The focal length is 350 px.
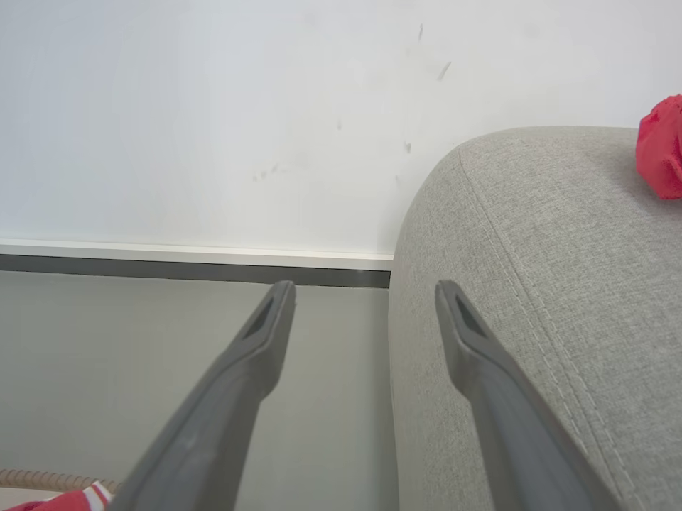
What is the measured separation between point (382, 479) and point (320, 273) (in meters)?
0.32

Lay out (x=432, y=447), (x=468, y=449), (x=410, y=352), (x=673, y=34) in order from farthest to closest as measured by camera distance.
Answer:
(x=673, y=34) > (x=410, y=352) > (x=432, y=447) > (x=468, y=449)

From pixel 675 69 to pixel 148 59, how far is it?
0.61m

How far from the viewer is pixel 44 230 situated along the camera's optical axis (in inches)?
22.64

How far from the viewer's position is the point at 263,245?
0.56 meters

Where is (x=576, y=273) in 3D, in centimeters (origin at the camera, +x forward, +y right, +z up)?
(13.9, 10.4, -0.8)

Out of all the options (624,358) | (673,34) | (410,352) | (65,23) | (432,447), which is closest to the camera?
(624,358)

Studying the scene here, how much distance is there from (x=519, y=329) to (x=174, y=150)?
48.4cm

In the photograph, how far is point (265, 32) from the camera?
39.4 cm

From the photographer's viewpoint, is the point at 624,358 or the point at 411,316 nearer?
the point at 624,358

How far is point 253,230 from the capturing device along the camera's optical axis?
54.6 centimetres

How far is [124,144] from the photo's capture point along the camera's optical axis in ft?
1.58

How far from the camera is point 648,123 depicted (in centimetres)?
17.8

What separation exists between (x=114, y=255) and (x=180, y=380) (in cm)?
25.0

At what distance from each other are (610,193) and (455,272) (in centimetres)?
9.4

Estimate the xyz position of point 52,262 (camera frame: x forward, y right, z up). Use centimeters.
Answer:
(60.7, -48.7, -1.3)

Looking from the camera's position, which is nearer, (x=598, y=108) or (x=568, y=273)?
(x=568, y=273)

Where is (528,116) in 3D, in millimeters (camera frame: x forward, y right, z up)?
(412, 232, 174)

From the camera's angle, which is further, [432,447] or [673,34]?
[673,34]

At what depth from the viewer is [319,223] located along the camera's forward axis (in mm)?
528

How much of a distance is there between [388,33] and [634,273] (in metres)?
0.36

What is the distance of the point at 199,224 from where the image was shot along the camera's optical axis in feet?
1.80

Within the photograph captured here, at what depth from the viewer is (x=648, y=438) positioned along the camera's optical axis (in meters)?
0.09
